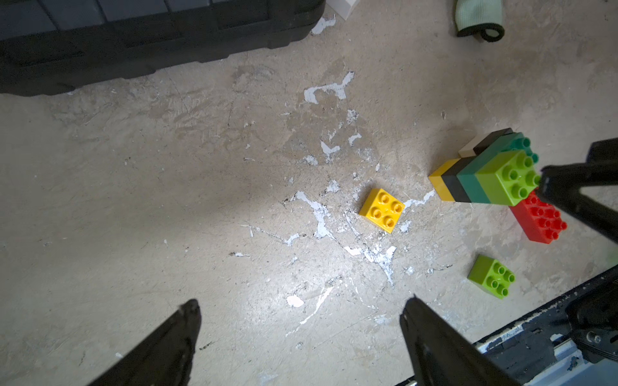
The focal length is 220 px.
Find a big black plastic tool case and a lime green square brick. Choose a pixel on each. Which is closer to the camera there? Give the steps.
Big black plastic tool case: at (69, 43), depth: about 14.0 cm
Lime green square brick: at (490, 275), depth: about 23.9 cm
Depths: 14.0 < 23.9
Closer to the camera: big black plastic tool case
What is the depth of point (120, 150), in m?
0.20
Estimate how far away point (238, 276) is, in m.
0.21
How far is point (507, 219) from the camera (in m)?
0.27
